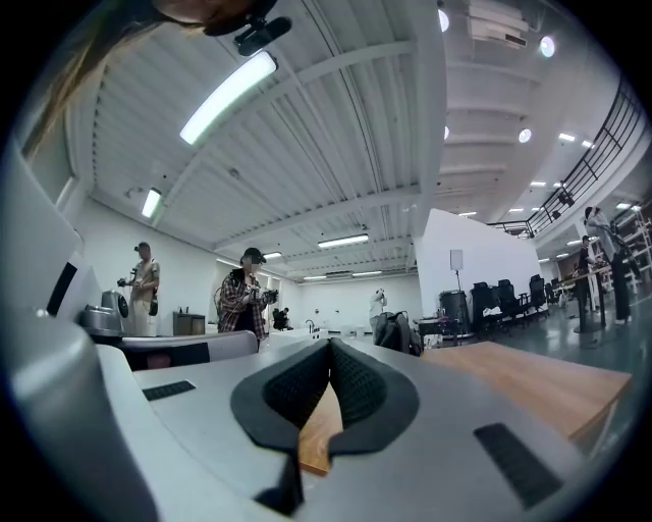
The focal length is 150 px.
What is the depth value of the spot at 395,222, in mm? 3383 mm
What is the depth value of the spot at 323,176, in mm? 2198 mm
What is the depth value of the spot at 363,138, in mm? 1587 mm
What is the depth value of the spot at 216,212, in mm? 2810 mm
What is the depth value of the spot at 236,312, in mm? 1156 mm
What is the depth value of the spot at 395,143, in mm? 1607 mm
